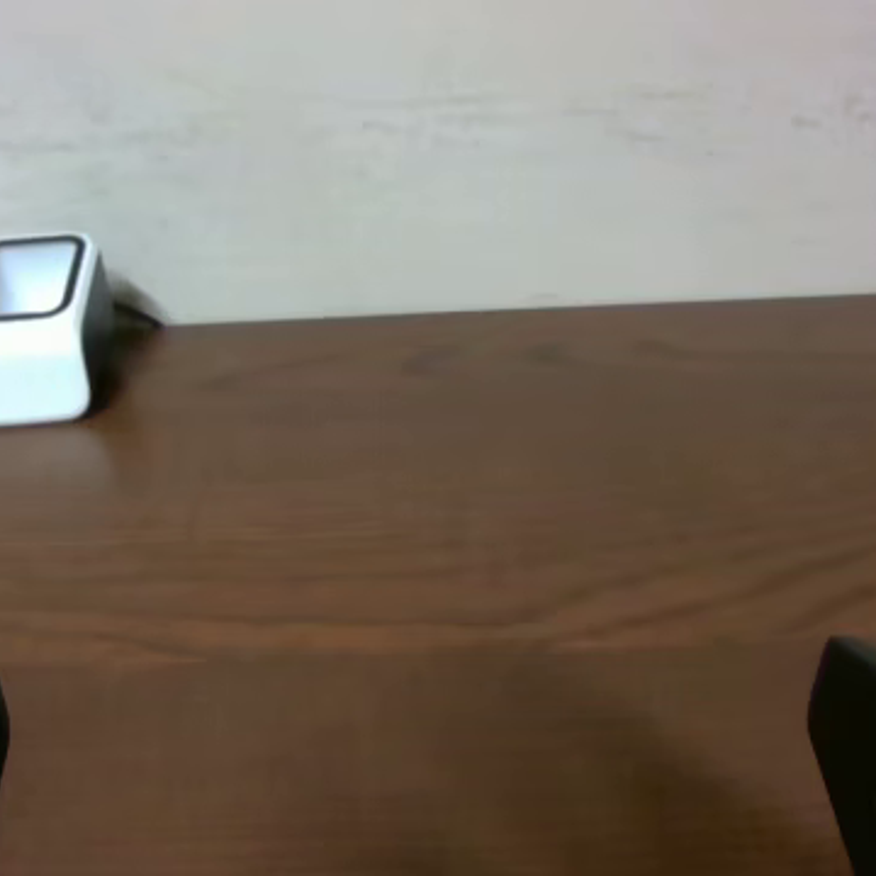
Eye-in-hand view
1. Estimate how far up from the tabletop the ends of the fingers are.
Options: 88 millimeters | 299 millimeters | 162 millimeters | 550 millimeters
162 millimeters
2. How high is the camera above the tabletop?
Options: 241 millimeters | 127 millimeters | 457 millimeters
241 millimeters
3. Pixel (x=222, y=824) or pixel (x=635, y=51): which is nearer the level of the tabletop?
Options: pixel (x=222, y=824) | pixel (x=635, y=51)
pixel (x=222, y=824)
